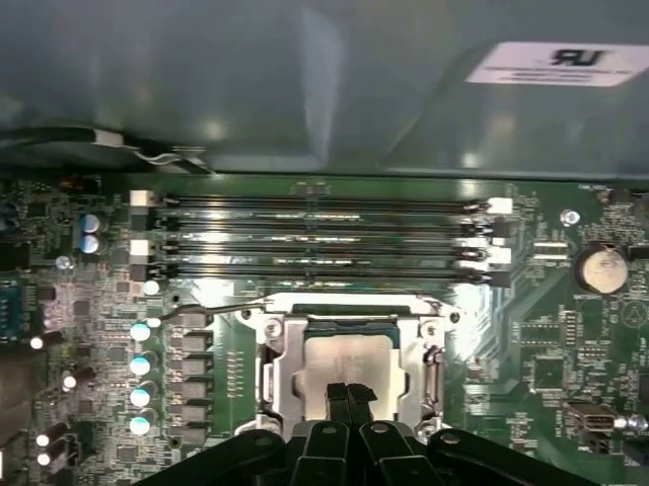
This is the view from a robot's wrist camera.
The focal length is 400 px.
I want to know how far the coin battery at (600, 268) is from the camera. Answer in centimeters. Roughly 17.7 cm.
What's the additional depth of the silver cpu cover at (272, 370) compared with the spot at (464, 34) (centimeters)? Roughly 11.4 cm.
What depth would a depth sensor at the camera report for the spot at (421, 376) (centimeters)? Roughly 17.7 cm.
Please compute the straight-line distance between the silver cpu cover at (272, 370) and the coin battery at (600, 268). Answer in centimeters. Roughly 15.3 cm.
